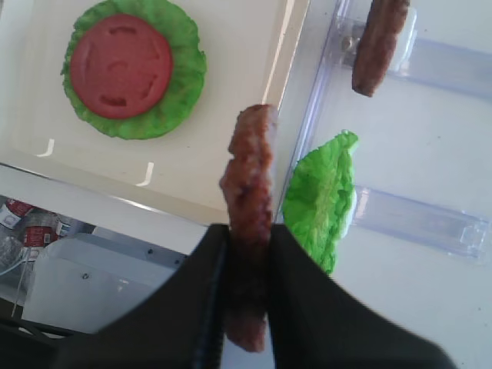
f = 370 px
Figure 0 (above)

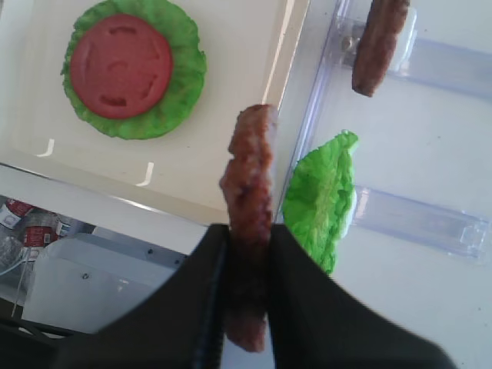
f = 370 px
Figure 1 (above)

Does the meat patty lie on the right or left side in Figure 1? Right
